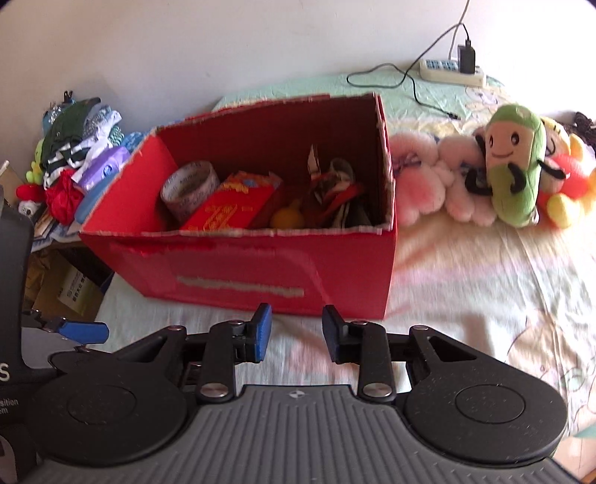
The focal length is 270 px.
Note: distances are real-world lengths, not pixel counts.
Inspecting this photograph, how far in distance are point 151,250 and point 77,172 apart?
1.476ft

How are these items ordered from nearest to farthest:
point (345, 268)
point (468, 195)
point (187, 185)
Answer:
point (345, 268) → point (468, 195) → point (187, 185)

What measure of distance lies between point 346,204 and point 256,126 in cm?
13.3

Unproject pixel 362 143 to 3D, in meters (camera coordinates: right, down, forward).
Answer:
(0.069, -0.106, 0.288)

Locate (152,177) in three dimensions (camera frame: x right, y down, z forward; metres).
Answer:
(-0.177, -0.075, 0.295)

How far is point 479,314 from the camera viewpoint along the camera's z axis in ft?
0.668

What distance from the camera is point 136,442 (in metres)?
0.034

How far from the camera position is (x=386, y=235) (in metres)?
0.142

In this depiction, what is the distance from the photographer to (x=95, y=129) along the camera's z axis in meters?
0.473

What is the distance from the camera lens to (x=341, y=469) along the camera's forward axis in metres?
0.034

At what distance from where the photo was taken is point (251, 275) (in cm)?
19.7

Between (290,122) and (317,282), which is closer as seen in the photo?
(317,282)

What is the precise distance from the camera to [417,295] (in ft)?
0.761

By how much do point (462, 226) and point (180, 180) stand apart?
34.5 centimetres

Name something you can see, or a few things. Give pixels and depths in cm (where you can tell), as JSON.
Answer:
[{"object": "red box", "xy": [238, 268], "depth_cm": 19.1}, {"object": "yellow gourd", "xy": [287, 218], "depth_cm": 27.3}, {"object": "power strip", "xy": [453, 71]}, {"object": "bed sheet", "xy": [466, 298], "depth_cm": 21.6}]

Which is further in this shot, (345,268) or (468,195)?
(468,195)

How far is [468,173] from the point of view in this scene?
249mm

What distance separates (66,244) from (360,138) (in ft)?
1.861
